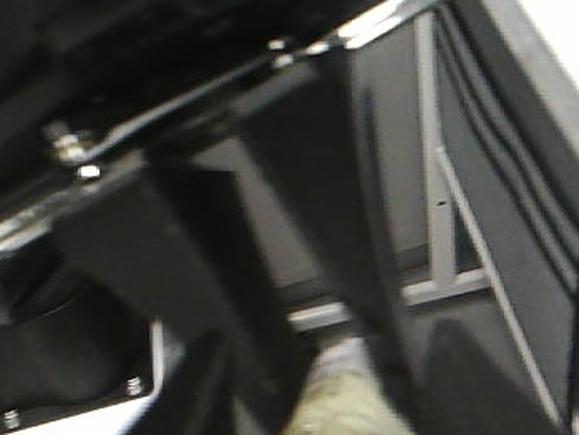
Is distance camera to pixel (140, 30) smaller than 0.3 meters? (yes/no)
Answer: yes
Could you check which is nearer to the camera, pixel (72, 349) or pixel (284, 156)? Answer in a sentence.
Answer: Comparing pixel (72, 349) and pixel (284, 156), the smaller distance from the camera belongs to pixel (284, 156).
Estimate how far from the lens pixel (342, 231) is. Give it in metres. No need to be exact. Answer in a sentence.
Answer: The depth of pixel (342, 231) is 0.13 meters.
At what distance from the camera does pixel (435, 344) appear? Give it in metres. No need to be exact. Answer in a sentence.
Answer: From the lens, pixel (435, 344) is about 0.11 meters away.
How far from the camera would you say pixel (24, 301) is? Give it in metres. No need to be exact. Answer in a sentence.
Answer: Seen from the camera, pixel (24, 301) lies at a depth of 0.41 meters.
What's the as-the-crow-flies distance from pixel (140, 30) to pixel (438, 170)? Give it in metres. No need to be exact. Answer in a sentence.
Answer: The straight-line distance between pixel (140, 30) and pixel (438, 170) is 0.97 meters.
